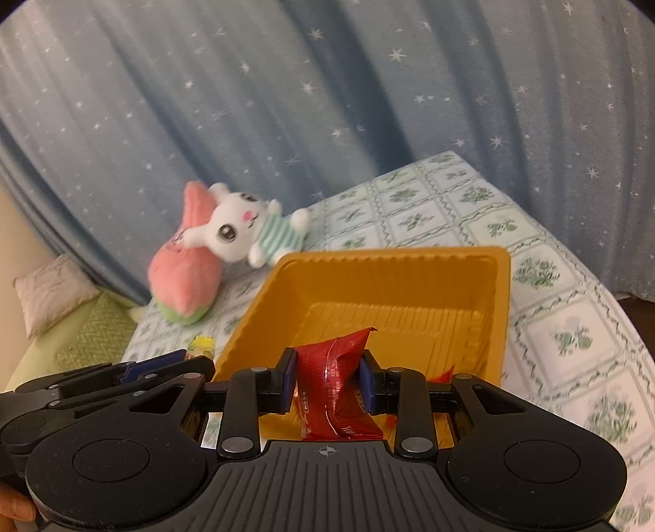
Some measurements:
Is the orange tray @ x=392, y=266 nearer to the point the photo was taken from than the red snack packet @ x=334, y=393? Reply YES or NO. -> NO
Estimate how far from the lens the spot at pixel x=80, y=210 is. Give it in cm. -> ~97.0 centimeters
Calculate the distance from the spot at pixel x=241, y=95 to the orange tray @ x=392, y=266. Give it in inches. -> ~22.0 inches
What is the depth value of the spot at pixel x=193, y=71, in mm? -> ~529 millimeters
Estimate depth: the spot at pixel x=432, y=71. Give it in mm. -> ~462 millimeters
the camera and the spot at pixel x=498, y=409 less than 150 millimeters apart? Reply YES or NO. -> YES
